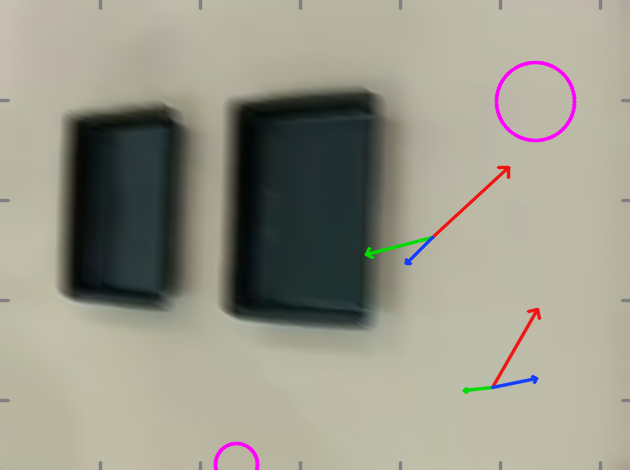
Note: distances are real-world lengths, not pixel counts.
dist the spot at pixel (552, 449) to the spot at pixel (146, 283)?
~42.3 centimeters
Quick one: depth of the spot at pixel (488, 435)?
~63.8 centimeters
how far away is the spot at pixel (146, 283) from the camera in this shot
~82.4 centimeters
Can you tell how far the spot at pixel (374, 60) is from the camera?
~69.9 centimeters
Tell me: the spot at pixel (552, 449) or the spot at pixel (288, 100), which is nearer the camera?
the spot at pixel (552, 449)
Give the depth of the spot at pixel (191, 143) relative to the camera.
~79.9 centimeters
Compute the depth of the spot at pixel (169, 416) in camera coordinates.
~80.5 centimeters
